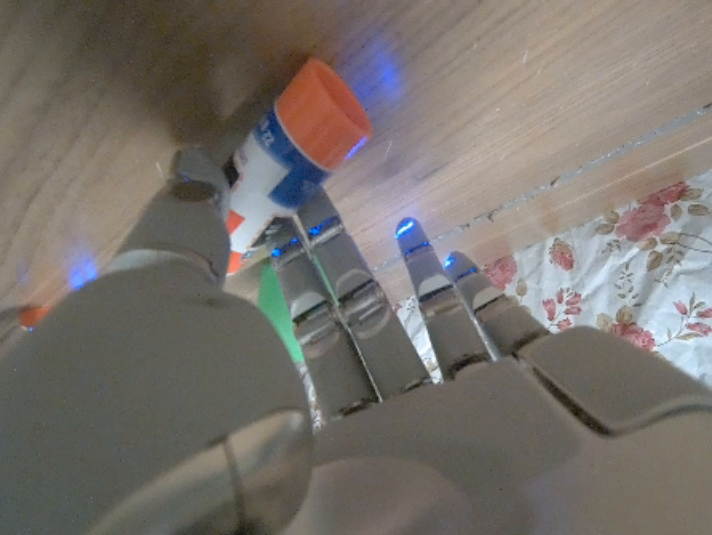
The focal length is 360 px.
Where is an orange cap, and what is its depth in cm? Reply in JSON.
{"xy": [321, 114], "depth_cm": 10.1}
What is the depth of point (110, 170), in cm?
13.0
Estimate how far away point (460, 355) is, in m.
0.105
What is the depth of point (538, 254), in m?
0.555
